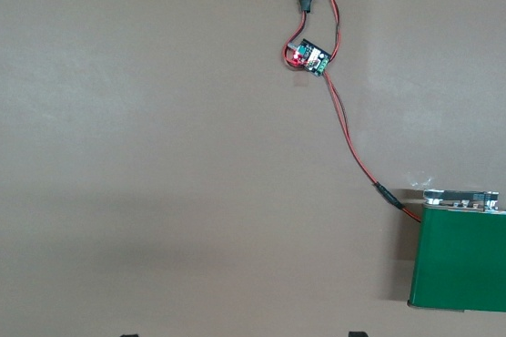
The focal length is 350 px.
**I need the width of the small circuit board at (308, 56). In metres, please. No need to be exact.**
The small circuit board at (308, 56) has a width of 0.03 m.

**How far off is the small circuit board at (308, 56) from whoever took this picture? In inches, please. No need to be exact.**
The distance from the camera to the small circuit board at (308, 56) is 20 in.

